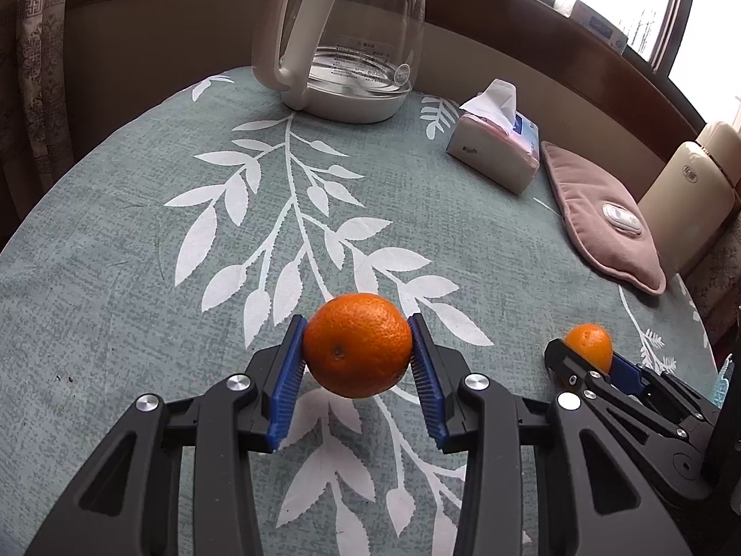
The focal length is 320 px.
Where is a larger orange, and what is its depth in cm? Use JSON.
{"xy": [359, 337], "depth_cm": 9.7}
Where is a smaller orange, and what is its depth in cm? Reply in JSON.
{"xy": [589, 342], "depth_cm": 14.4}
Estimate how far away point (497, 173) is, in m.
0.288
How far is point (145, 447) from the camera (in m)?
0.047
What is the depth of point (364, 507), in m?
0.095
